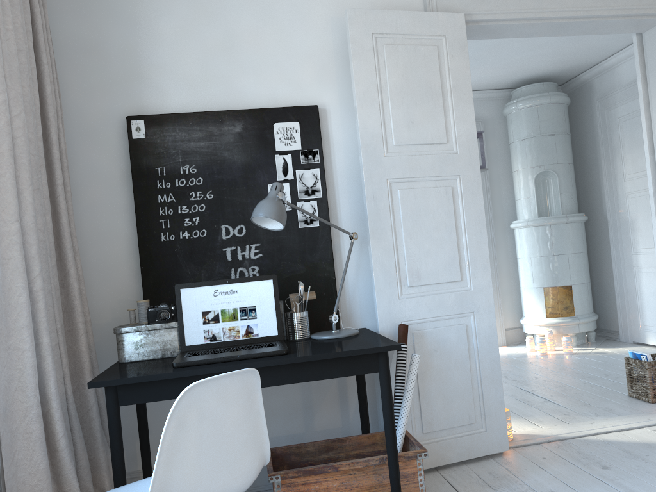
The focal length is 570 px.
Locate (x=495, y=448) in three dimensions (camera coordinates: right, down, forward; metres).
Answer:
(0.87, 1.00, 2.97)

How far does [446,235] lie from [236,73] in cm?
136

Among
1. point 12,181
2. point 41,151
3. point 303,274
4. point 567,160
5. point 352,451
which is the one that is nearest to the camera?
point 12,181

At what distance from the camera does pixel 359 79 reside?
111 inches

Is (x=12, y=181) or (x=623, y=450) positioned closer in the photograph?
(x=12, y=181)

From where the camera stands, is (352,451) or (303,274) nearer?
(352,451)

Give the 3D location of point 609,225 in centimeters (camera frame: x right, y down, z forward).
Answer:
(288, -31, 581)

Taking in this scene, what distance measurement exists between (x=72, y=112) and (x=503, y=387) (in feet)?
11.6

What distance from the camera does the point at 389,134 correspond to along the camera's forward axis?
2865 millimetres

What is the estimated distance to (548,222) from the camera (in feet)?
18.8

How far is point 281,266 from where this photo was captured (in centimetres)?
286

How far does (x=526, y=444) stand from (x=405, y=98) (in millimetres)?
1965

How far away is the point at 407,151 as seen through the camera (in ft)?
9.50

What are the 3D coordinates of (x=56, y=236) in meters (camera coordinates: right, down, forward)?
(-1.18, -0.09, 2.47)

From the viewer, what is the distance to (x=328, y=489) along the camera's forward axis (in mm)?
2316

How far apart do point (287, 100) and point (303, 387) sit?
148 cm

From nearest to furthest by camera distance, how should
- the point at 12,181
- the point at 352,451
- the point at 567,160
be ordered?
the point at 12,181 → the point at 352,451 → the point at 567,160

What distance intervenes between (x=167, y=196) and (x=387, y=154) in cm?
111

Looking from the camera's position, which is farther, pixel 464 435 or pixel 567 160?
pixel 567 160

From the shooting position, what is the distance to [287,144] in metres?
2.88

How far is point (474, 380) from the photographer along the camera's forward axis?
295 centimetres

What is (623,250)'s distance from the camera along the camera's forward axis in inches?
222

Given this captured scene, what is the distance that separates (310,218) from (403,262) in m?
0.52
